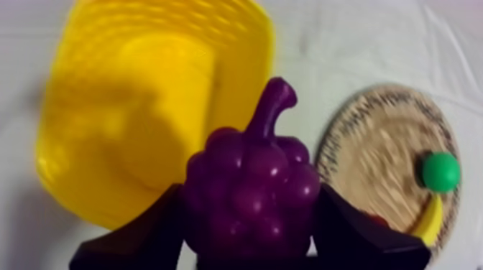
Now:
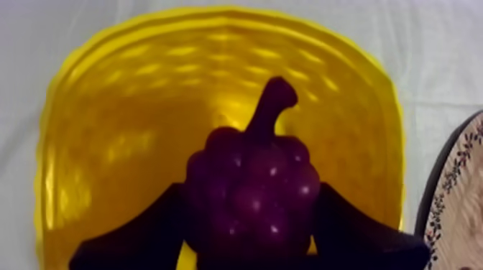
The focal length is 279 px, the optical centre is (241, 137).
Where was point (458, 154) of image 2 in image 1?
[357, 109]
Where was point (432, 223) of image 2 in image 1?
[327, 156]
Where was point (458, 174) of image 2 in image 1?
[355, 124]
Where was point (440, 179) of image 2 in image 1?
[336, 122]
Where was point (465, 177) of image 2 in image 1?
[363, 129]
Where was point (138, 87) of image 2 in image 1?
[125, 17]
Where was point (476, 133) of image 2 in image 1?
[378, 98]
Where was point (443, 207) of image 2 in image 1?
[339, 146]
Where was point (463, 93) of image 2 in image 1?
[372, 68]
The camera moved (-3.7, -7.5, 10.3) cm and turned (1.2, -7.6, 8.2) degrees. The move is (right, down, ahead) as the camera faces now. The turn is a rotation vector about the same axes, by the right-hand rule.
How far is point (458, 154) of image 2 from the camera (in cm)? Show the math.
Same point in image 1: (357, 109)
Lens distortion: too large to triangulate
Estimated depth ≈ 23.4 cm
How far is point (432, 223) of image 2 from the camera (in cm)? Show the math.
Same point in image 1: (327, 156)
Lens distortion: too large to triangulate
Estimated depth ≈ 22.2 cm
